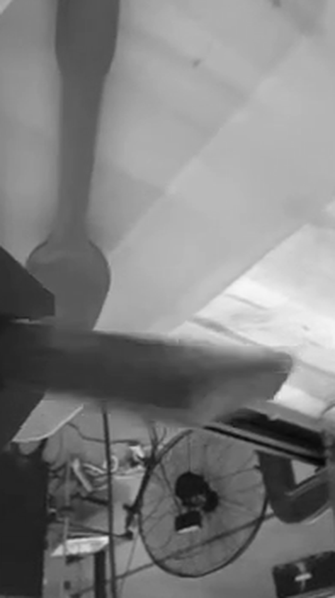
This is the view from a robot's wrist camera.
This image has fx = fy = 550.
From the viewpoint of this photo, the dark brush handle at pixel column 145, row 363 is 0.07 m away.
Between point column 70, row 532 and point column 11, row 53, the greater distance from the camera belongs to point column 70, row 532.
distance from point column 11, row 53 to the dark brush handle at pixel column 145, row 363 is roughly 0.17 m
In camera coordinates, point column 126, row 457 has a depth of 2.45 m.
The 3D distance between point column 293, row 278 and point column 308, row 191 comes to 0.13 m.
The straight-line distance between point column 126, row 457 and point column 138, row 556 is 1.47 m.
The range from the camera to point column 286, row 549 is 3.63 m.
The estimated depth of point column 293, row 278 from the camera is 0.31 m.
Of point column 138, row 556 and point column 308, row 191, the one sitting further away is point column 138, row 556.
